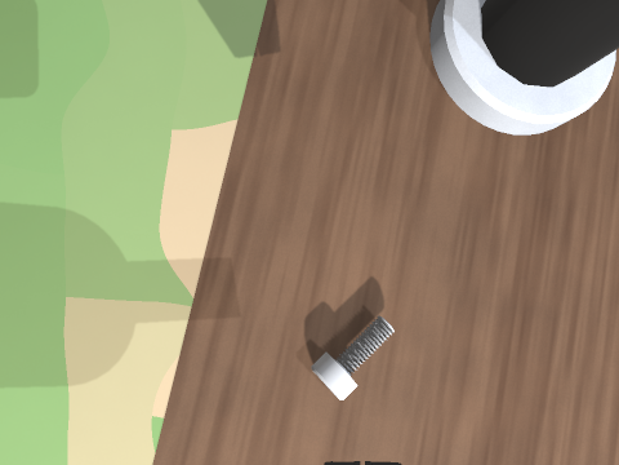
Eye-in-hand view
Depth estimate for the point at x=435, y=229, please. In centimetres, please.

23.2

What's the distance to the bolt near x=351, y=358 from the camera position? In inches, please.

8.1

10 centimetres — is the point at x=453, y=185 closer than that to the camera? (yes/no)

No

